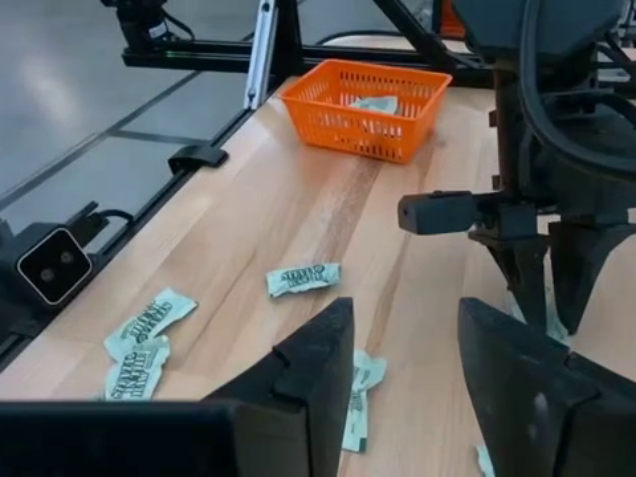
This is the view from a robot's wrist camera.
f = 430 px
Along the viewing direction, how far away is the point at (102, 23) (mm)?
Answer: 3959 mm
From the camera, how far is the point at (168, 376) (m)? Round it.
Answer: 0.28 m
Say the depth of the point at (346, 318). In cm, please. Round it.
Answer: 9 cm
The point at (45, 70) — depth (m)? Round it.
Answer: 3.17 m
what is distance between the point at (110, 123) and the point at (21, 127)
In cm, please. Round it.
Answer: 50 cm
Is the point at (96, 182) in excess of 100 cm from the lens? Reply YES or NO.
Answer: YES
